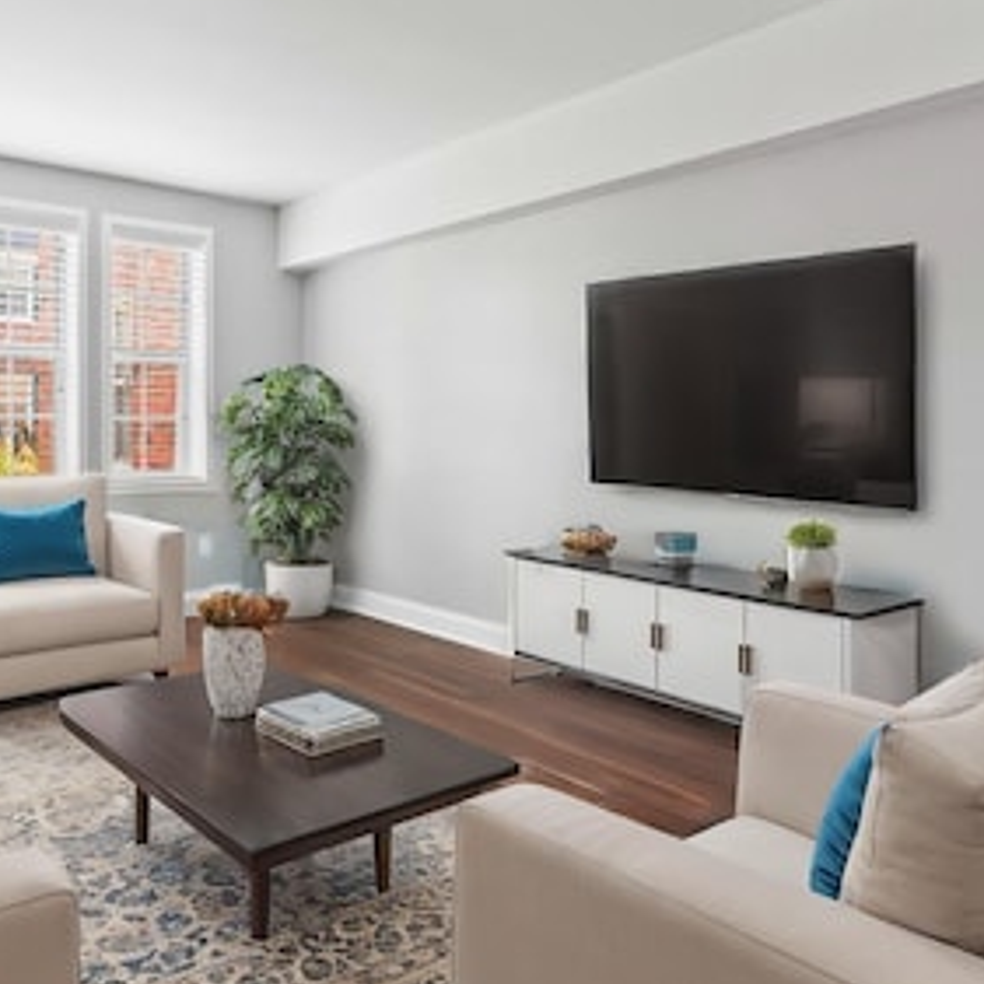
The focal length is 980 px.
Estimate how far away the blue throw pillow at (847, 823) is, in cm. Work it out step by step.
Edge pixels: (871, 728), (825, 898)
Actual span: about 23.4 cm
Span in pixels = sqrt((871 - 825)^2 + (898 - 728)^2) = 176 px
Depth = focal length * actual span / span in pixels = 980 * 23.4 / 176 = 130.3 cm
